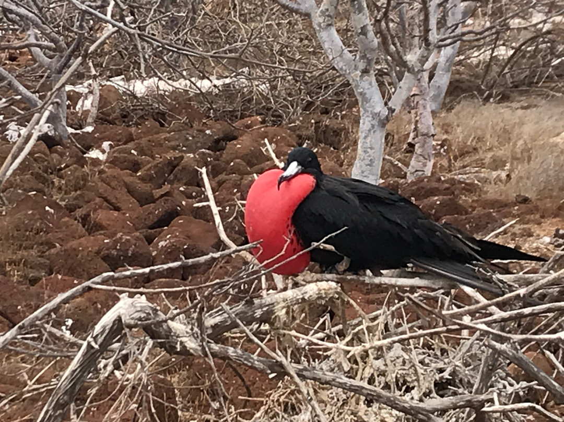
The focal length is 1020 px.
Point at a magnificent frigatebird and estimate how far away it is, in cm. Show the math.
Location: (360, 224)
Endpoints: (247, 199), (544, 260)
Size in pixels = sqrt((544 - 247)^2 + (260 - 199)^2) = 303 px
Actual size: about 84.0 cm
Depth = focal length * actual size / size in pixels = 1020 * 84.0 / 303 = 282.8 cm
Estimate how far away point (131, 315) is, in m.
2.19
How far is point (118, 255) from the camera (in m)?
3.59
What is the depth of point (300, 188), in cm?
279.7
